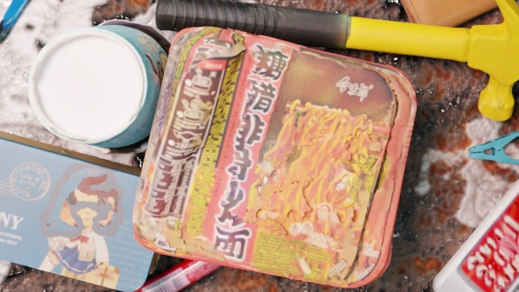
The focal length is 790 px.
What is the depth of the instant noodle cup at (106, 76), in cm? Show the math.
Edge pixels: (28, 84), (161, 84)
True span ≈ 9.9 cm
Span in pixels = 161 - 28 = 133 px
Depth = focal length * true span / span in pixels = 790 * 9.9 / 133 = 58.8 cm
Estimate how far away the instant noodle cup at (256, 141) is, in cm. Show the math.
Edge pixels: (151, 132), (403, 181)
True span ≈ 19.0 cm
Span in pixels = sqrt((403 - 151)^2 + (181 - 132)^2) = 257 px
Depth = focal length * true span / span in pixels = 790 * 19.0 / 257 = 58.4 cm
